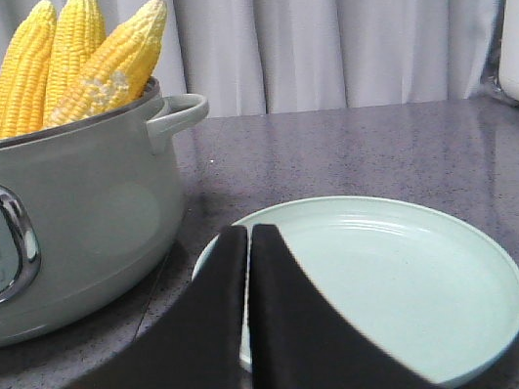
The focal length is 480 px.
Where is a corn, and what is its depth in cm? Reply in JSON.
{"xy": [14, 112], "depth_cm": 40.2}
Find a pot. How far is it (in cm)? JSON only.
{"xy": [58, 217], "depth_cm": 27.6}
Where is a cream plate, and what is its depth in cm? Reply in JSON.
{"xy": [424, 283], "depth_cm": 31.5}
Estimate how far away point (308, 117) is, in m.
0.749
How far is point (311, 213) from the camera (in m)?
0.396
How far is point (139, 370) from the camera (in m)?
0.061
